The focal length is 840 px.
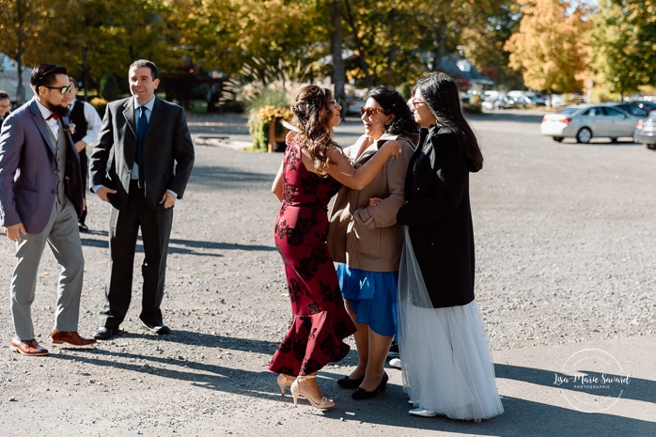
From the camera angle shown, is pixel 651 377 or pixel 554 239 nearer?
pixel 651 377

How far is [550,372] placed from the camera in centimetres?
564

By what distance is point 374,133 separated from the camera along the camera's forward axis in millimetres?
5164

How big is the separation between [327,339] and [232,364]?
116 centimetres

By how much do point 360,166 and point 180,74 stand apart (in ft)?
156

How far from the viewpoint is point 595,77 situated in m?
55.9

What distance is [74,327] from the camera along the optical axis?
6.02 metres

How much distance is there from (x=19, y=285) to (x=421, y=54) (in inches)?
2410

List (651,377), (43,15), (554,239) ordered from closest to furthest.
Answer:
(651,377), (554,239), (43,15)

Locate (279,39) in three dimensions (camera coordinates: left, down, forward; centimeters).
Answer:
(276, -1024, 4819)

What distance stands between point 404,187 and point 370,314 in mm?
787

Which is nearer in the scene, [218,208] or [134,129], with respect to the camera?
[134,129]

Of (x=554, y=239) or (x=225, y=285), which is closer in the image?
(x=225, y=285)

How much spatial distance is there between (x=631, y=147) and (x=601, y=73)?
24.7 m

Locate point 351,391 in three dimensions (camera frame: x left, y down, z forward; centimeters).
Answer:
(-15, 108, 529)

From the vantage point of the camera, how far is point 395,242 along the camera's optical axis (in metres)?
5.05

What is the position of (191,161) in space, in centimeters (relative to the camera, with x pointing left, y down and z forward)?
(103, -43, 638)

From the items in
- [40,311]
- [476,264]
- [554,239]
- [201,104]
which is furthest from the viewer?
[201,104]

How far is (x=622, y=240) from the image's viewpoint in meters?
11.1

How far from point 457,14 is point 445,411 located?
57.5 m

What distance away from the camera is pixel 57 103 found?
5.88 m

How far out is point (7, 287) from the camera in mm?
7887

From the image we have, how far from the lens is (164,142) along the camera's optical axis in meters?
6.27
